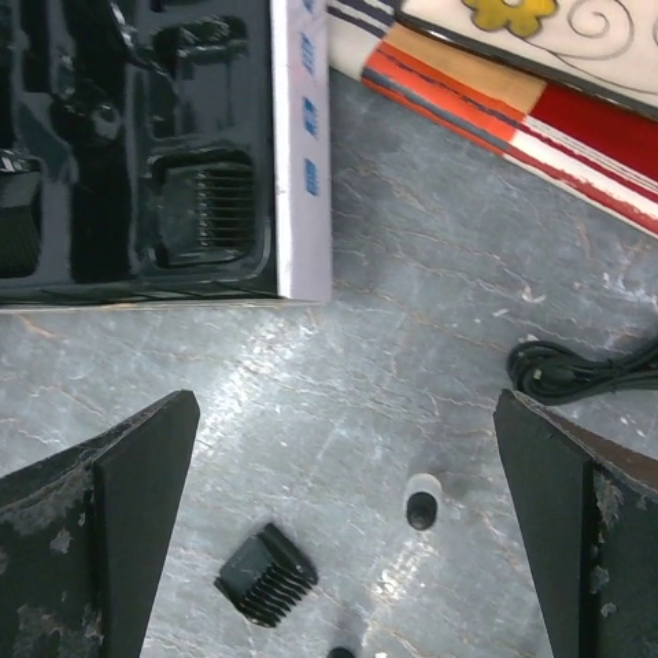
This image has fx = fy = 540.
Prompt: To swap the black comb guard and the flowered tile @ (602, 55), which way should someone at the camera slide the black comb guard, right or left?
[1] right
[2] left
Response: [1]

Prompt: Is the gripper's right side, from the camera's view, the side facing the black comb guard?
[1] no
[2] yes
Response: [1]

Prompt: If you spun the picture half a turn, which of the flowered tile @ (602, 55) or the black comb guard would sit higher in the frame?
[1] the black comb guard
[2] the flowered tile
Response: [1]

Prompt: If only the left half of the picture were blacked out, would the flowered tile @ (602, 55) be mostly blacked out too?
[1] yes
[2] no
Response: [2]

